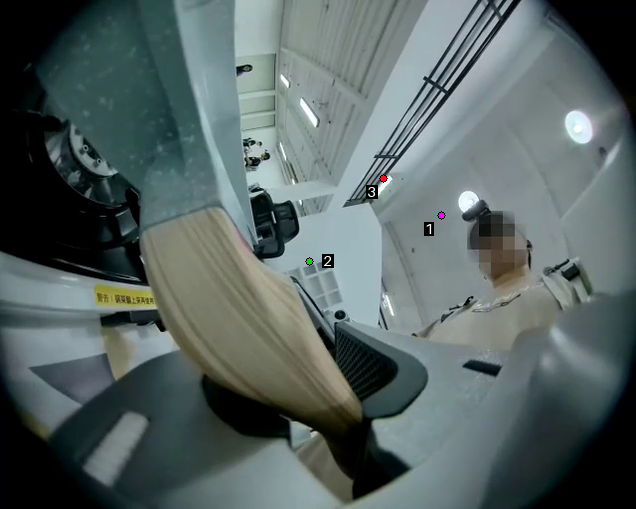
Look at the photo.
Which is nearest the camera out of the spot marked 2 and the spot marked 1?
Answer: the spot marked 2
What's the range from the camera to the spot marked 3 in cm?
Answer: about 308 centimetres
